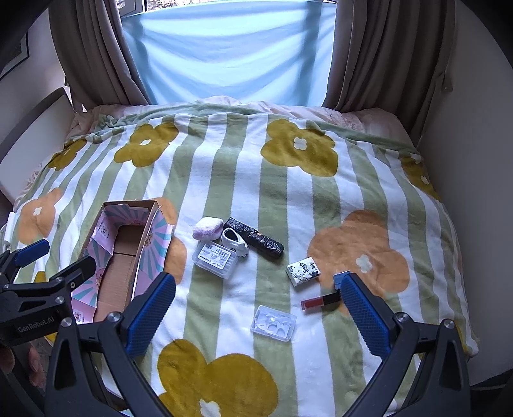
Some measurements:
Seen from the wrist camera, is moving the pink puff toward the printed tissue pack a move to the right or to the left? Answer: right
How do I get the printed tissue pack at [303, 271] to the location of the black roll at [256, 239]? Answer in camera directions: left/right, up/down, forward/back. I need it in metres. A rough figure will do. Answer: 0.10 to the left, 0.06 up, 0.04 forward
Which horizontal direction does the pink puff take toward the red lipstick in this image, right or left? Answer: right
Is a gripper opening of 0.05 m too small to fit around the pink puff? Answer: Yes
